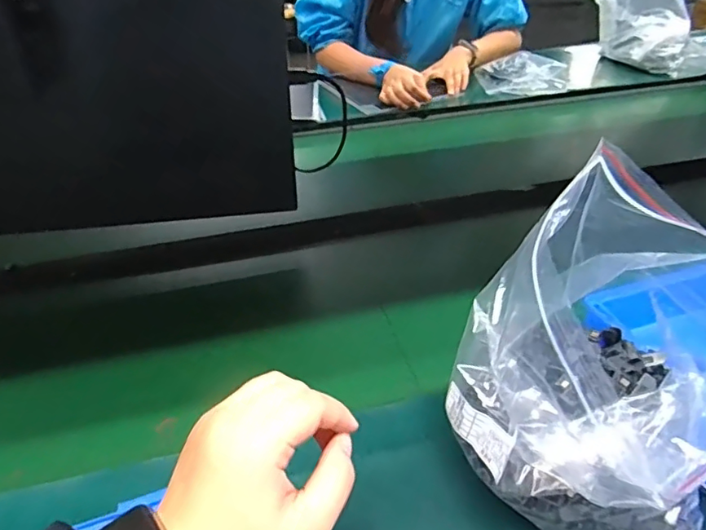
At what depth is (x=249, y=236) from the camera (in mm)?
737

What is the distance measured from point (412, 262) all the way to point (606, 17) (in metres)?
0.927

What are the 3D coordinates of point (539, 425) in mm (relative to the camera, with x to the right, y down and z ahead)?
(121, 104, 349)

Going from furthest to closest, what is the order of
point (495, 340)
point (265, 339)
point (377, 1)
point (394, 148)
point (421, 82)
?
point (377, 1) > point (421, 82) > point (394, 148) > point (265, 339) > point (495, 340)

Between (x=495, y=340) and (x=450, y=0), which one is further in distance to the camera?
(x=450, y=0)

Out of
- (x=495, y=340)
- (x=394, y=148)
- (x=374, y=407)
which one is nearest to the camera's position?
(x=495, y=340)

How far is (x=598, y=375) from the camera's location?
0.392 meters

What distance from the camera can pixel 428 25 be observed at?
133.0 centimetres

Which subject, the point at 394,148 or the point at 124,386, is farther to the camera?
the point at 394,148

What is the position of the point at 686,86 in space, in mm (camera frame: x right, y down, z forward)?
(768, -413, 1235)

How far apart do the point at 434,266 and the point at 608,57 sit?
0.983 m

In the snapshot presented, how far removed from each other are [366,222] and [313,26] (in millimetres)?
715

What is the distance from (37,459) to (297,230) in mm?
421

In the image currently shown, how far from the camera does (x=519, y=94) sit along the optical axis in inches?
44.65

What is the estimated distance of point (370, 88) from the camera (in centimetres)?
122.9

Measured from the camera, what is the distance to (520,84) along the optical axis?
1.160m

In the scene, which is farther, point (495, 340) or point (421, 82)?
point (421, 82)

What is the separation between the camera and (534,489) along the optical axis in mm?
349

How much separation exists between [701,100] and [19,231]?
4.584 ft

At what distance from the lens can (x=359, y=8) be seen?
4.186ft

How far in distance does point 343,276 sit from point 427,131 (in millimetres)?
432

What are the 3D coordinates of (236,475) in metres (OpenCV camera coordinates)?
(-0.053, 0.096, 0.243)

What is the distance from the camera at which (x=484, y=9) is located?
133.0 cm
